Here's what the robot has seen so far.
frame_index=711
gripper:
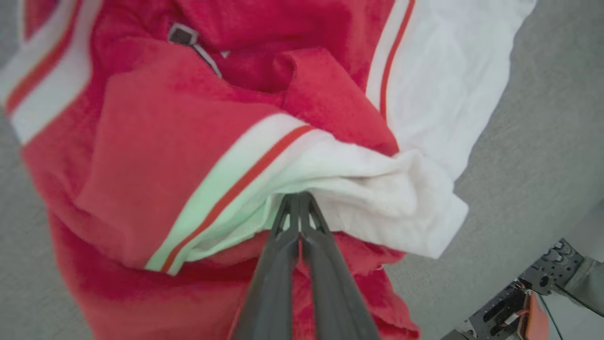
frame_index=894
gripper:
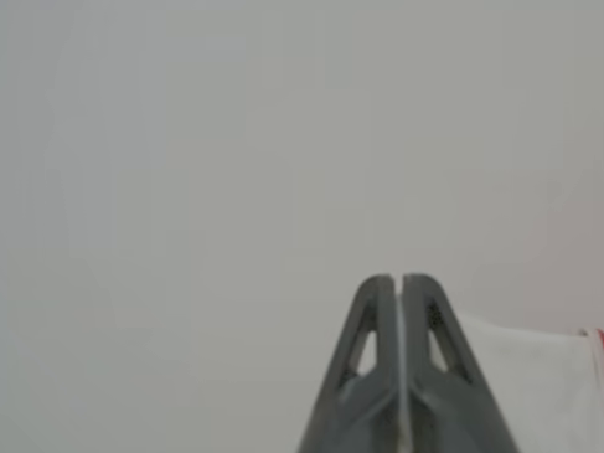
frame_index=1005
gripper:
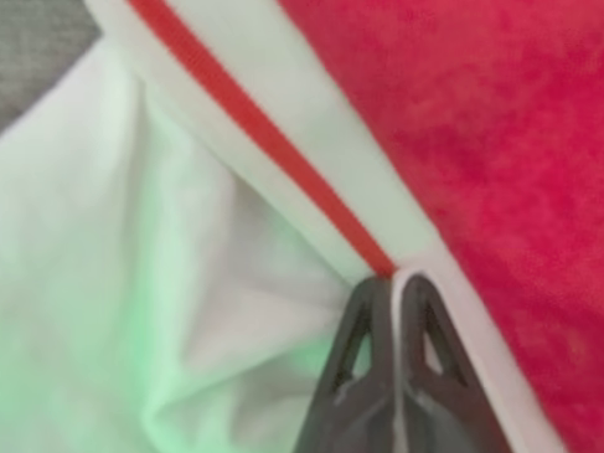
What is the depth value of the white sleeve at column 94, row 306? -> 9.6 centimetres
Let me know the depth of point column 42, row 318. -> 9.3 centimetres
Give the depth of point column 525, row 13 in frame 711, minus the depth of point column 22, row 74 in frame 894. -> -21.0 centimetres
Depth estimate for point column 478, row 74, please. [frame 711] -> 15.9 centimetres
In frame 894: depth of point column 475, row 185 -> 34.9 centimetres
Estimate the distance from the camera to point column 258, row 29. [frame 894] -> 34.4 centimetres
